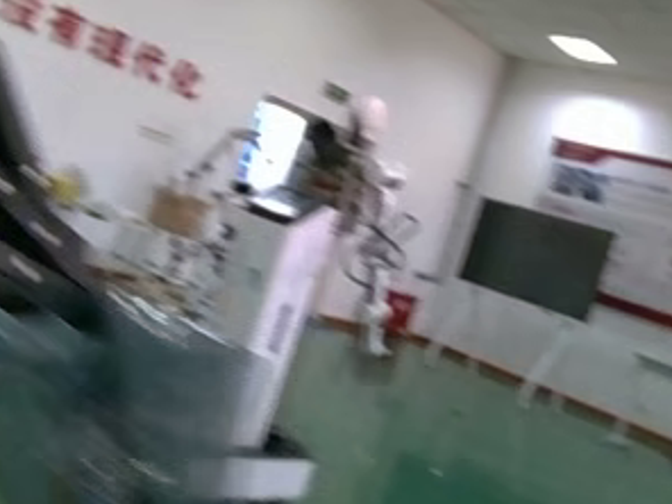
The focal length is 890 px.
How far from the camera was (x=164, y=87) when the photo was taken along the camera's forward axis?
814.7 cm

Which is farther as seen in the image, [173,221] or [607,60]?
[607,60]

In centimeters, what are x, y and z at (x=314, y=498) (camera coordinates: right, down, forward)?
(-9.2, 107.6, 395.7)

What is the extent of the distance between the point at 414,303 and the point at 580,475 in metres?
3.689

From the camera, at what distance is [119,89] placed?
786.8 cm

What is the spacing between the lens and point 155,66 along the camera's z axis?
803.3cm

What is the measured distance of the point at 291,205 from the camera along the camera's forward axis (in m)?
3.337

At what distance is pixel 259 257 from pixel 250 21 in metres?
5.805

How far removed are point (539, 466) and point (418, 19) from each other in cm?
558.0

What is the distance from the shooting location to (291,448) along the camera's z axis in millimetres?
3473

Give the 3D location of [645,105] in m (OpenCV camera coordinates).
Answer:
(3.323, -1.572, 9.346)

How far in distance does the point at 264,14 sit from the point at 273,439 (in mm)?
6035

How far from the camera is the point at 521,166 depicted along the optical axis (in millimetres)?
9763

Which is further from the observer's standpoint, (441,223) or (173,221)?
(441,223)

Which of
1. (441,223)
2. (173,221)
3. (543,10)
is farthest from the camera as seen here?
(441,223)

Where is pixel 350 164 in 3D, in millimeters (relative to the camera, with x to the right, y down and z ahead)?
(58, -339, 3428)

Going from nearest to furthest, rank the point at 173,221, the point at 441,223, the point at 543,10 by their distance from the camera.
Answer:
the point at 173,221 < the point at 543,10 < the point at 441,223

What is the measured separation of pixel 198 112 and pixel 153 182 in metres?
0.796

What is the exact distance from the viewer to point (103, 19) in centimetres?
761.4

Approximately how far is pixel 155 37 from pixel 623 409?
18.104ft

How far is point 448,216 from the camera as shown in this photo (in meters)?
10.625

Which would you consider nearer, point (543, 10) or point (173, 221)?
point (173, 221)

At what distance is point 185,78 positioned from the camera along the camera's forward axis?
826.7cm
